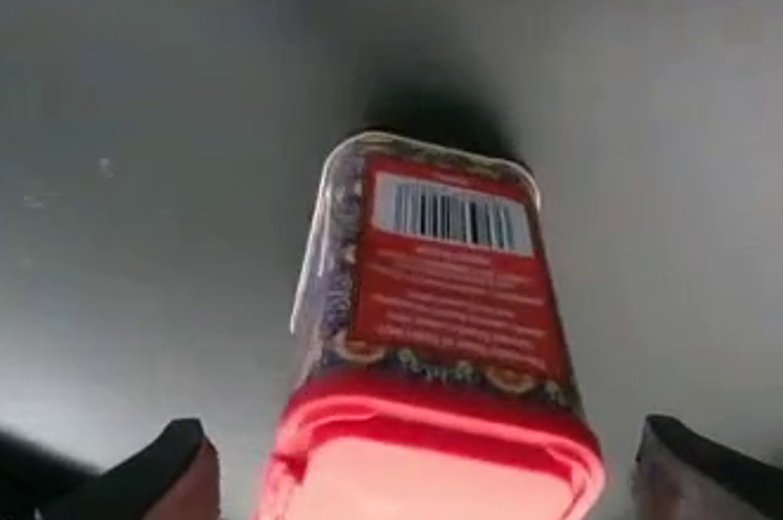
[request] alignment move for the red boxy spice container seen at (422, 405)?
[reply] Left 0.0 cm, then up 0.8 cm.
